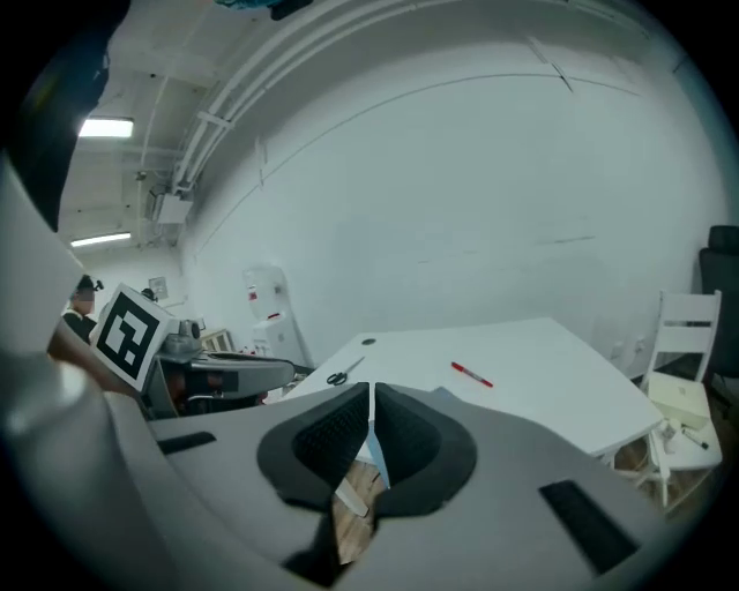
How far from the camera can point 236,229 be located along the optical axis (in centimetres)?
161.0

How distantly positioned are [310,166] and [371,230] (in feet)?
2.366

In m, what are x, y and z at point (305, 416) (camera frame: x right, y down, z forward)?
(-0.026, 0.049, 0.061)

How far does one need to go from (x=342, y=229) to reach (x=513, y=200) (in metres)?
0.980

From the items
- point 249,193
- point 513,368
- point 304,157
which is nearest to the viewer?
point 513,368

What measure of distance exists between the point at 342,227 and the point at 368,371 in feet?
2.900

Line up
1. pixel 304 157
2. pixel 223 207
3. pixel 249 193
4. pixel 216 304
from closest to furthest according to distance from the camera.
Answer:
pixel 304 157, pixel 249 193, pixel 223 207, pixel 216 304

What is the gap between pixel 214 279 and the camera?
6.974 ft

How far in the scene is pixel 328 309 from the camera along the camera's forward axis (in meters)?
1.257

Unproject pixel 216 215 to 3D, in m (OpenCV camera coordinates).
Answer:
(-2.095, -1.110, 1.803)

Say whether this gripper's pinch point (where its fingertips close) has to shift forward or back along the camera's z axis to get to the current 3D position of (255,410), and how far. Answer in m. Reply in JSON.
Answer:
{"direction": "back", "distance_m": 0.049}

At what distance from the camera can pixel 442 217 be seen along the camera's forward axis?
2.689 ft

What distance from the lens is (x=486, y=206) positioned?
2.342ft

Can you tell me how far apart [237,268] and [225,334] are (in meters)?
1.184

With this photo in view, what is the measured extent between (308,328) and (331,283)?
1.556 feet

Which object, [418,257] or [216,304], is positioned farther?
[216,304]

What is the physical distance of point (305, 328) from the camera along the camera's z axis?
1409mm

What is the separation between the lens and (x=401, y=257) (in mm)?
959

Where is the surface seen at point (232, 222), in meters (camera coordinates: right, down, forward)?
(-1.587, -0.860, 1.628)

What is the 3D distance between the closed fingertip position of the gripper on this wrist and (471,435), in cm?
7.4

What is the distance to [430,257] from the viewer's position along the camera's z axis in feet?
2.927

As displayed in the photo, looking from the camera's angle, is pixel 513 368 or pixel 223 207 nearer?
pixel 513 368

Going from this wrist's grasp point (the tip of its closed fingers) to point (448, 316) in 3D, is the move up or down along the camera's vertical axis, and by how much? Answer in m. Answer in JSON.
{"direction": "down", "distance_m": 0.061}

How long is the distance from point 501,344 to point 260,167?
2181 millimetres

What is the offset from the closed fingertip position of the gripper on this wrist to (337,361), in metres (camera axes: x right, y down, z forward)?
(-0.116, 0.202, 0.539)

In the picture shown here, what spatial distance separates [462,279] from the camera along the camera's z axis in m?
0.844

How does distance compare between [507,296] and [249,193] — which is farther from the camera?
[249,193]
